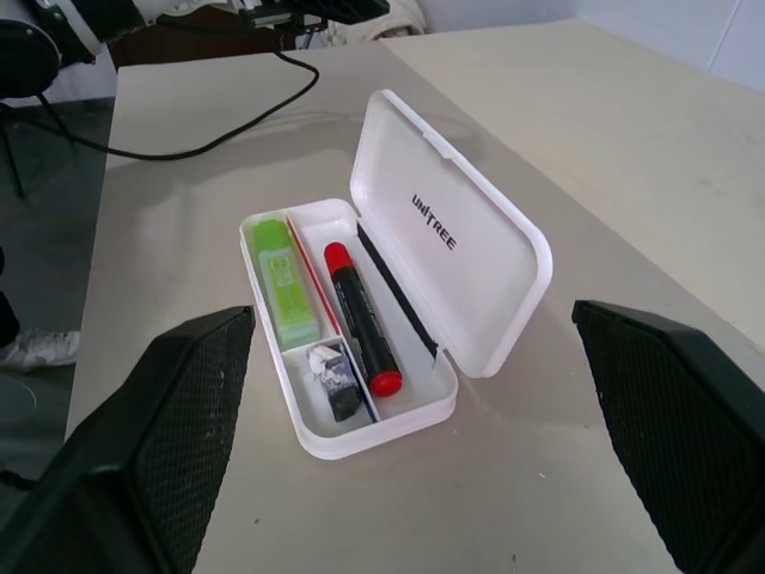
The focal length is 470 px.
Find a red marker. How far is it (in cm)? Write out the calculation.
Location: (380, 373)
Edges: (348, 325), (375, 313)
Apparent size = √((375 - 348)² + (325 - 313)²) = 30 px
Real size ≈ 1.7 cm
Depth = focal length · real size / apparent size = 470 · 1.7 / 30 = 26.6 cm
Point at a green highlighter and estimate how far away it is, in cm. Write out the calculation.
Location: (295, 323)
Edges: (265, 288), (300, 278)
Apparent size = √((300 - 265)² + (288 - 278)²) = 36 px
Real size ≈ 2.2 cm
Depth = focal length · real size / apparent size = 470 · 2.2 / 36 = 28.7 cm
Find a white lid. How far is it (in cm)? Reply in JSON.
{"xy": [466, 256], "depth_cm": 24.5}
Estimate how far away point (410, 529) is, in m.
0.20
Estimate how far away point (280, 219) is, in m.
0.35
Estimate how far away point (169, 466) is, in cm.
6.2
